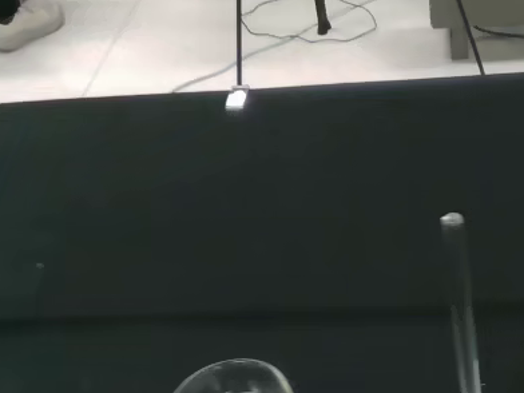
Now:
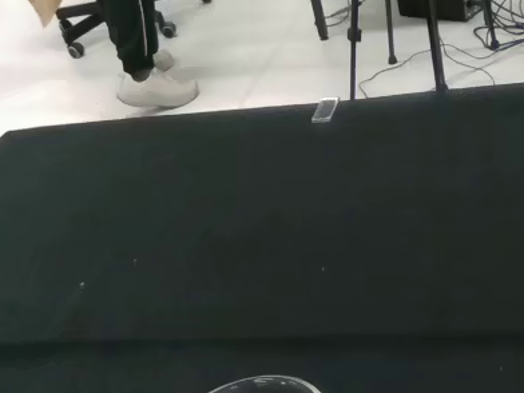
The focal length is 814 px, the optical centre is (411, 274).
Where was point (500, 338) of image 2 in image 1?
[395, 311]
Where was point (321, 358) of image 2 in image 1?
[256, 329]
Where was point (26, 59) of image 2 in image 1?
out of view
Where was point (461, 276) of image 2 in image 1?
[363, 259]
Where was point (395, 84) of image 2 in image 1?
[276, 19]
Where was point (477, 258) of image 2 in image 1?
[375, 244]
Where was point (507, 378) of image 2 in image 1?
[401, 343]
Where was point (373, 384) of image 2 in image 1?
[299, 349]
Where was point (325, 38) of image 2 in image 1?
out of view
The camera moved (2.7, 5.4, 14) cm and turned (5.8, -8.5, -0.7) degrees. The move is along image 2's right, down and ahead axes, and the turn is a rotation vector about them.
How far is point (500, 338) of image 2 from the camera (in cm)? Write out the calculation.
In image 1: (395, 311)
Lens distortion: small
Without the rotation = (395, 311) rotated by (-5.8, 8.5, 0.7) degrees = (516, 396)
Disparity in y = 396 - 338 = 58 px
Pixels from centre = 396 - 274 = 122 px
Depth = (focal length * move down - pixels from centre * move ahead) / disparity = (814 * 5.4 - 122 * 14) / 58 = (4395.6 - 1708) / 58 = 2687.6 / 58 = 46.3 cm
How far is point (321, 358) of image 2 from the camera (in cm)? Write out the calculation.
In image 1: (256, 329)
Lens distortion: small
Without the rotation = (256, 329) rotated by (-5.8, 8.5, 0.7) degrees = (376, 410)
Disparity in x = 376 - 321 = 55 px
Pixels from centre = 376 - 411 = -35 px
Depth = (focal length * move right - pixels from centre * move ahead) / disparity = (814 * 2.7 - (-35) * 14) / 55 = (2197.8 - (-490)) / 55 = 2687.8 / 55 = 48.9 cm
